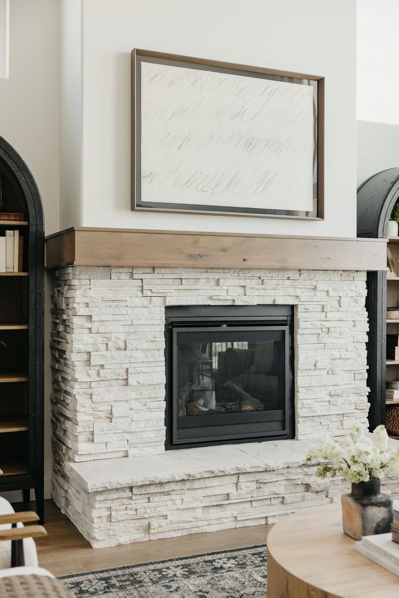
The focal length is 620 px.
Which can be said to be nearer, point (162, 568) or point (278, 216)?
point (162, 568)

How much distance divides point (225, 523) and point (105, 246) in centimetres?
159

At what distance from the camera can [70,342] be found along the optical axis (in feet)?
11.1

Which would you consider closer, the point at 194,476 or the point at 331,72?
the point at 194,476

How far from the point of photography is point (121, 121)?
3.37 meters

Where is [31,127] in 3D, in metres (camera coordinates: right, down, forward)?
(-1.02, -1.04, 3.73)

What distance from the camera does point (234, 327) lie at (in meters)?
3.72

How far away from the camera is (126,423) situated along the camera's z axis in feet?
11.2

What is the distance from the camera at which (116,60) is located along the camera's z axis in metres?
3.35

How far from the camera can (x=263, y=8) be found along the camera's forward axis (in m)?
3.67

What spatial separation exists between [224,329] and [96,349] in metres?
0.79

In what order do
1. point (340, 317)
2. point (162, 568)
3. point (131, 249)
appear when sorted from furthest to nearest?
point (340, 317) → point (131, 249) → point (162, 568)

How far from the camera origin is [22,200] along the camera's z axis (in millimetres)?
3564

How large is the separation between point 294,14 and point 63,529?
3.26 metres

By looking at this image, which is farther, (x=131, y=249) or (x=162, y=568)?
(x=131, y=249)

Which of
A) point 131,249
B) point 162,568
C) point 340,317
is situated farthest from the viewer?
point 340,317

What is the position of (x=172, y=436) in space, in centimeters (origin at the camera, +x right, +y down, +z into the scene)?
(-16, 79, 357)

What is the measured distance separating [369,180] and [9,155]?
2.51 metres

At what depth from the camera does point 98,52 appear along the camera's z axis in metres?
3.31

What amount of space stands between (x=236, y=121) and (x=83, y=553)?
2.47m

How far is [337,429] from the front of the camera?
3926 millimetres

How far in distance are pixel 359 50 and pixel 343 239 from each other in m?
1.78

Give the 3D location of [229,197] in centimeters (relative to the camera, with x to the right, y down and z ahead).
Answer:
(17, -59, 360)
